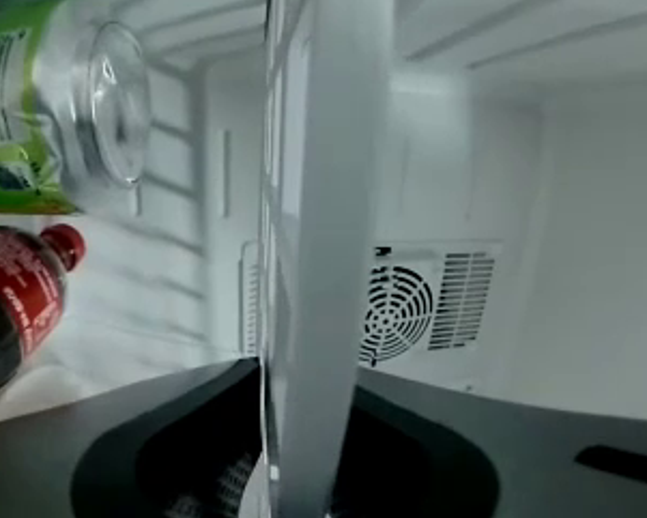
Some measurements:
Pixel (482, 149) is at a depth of 22.8 cm.
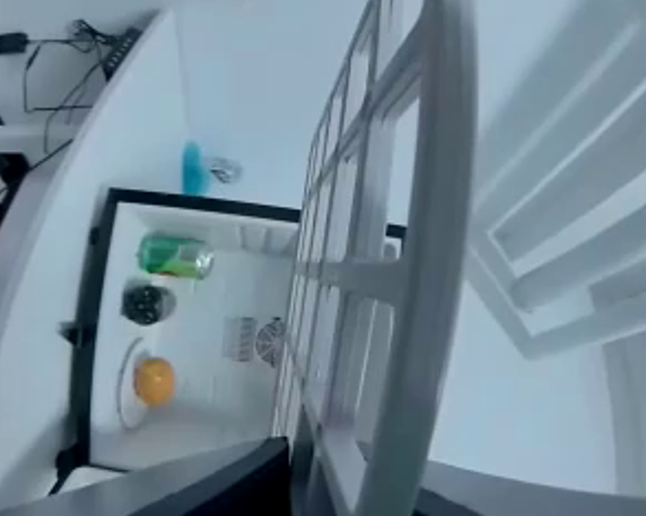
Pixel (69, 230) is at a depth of 37.1 cm.
